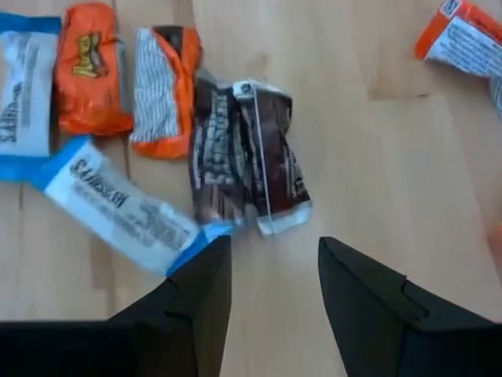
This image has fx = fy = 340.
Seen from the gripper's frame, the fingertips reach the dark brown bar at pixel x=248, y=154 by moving 1 centimeter left, 2 centimeters up and 6 centimeters forward.
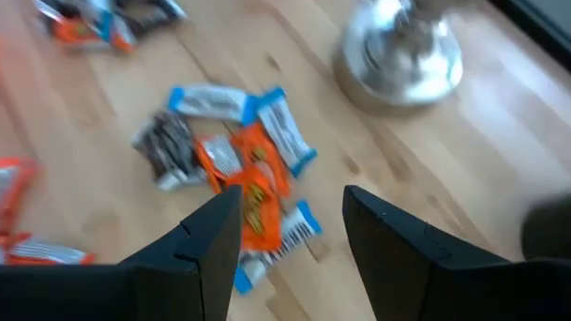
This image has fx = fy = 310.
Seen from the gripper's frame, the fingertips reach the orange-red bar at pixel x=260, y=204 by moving 2 centimeters left, 8 centimeters down and 14 centimeters forward.
